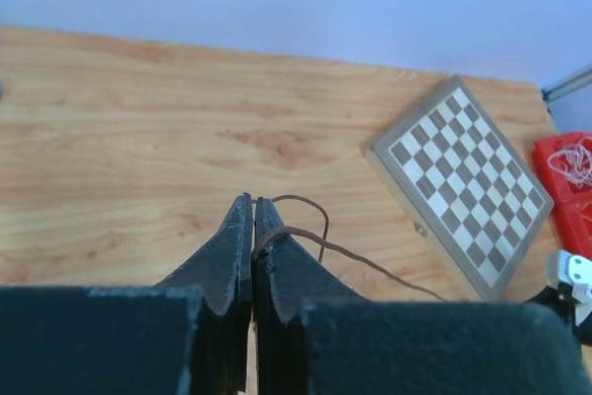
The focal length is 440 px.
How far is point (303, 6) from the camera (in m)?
0.557
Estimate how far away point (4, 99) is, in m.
0.463
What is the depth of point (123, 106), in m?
0.519
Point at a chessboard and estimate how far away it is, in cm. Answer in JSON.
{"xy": [466, 187], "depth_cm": 68.8}
